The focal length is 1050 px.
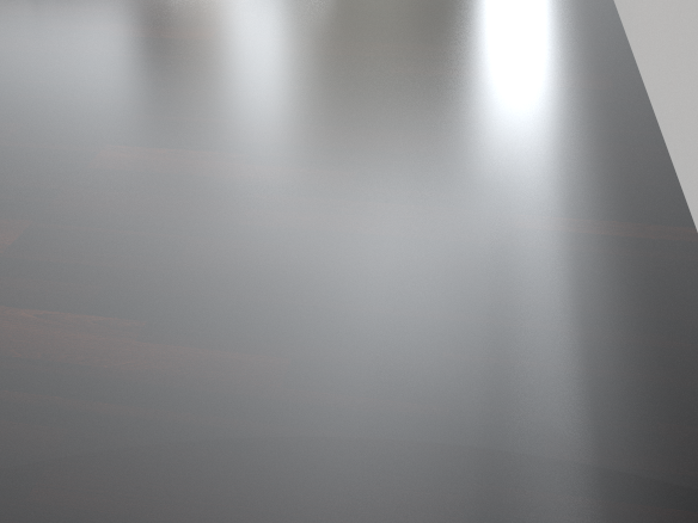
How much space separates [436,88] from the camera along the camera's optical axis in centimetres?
167

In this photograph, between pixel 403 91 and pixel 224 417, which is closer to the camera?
pixel 224 417

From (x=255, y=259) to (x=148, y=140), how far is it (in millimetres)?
392

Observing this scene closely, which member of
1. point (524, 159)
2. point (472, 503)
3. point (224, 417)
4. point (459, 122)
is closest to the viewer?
point (472, 503)

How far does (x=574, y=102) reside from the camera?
5.32 ft

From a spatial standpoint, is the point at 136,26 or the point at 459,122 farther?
the point at 136,26

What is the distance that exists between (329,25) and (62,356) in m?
1.17

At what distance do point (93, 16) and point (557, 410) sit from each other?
1.46 metres

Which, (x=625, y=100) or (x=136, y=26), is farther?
(x=136, y=26)

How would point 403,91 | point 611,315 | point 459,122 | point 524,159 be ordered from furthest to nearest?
1. point 403,91
2. point 459,122
3. point 524,159
4. point 611,315

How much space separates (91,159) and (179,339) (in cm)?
48

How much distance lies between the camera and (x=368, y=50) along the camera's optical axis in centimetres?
186

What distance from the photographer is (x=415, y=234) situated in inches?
48.2

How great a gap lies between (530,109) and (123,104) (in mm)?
620

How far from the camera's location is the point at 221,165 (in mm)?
1393

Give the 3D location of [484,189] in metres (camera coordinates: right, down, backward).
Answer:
(0.17, -0.09, -1.34)

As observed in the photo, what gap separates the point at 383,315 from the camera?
1.07 metres

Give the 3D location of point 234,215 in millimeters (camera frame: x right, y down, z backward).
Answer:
(-136, -54, -1261)

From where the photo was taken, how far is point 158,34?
1.95 m

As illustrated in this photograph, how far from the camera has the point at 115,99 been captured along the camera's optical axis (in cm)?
162

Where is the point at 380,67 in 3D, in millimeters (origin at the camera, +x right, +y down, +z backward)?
(56, -326, -1771)

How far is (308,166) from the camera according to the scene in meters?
1.39

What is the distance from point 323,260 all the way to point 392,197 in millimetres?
183
